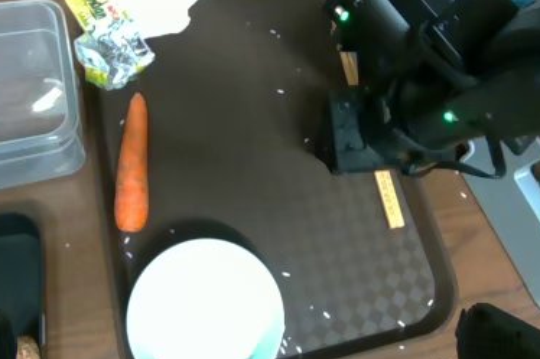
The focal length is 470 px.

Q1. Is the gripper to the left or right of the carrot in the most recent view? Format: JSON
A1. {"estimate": "right"}

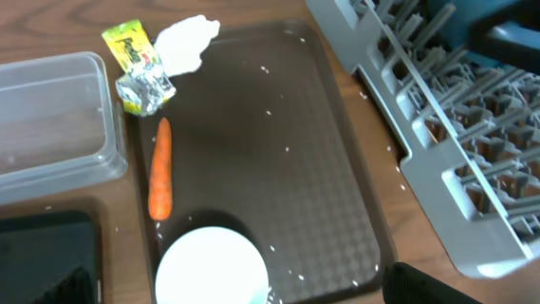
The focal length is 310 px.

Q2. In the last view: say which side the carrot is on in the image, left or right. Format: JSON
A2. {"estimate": "left"}

